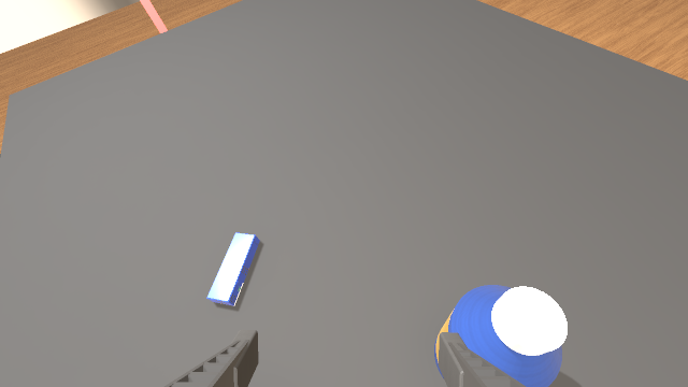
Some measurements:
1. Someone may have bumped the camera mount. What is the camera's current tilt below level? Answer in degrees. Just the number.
54
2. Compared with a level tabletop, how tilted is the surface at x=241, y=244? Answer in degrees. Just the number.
0
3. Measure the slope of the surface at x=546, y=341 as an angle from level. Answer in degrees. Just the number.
0
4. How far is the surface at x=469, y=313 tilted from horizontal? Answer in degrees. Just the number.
59
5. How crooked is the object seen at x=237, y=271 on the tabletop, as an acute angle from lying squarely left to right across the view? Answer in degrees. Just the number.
78
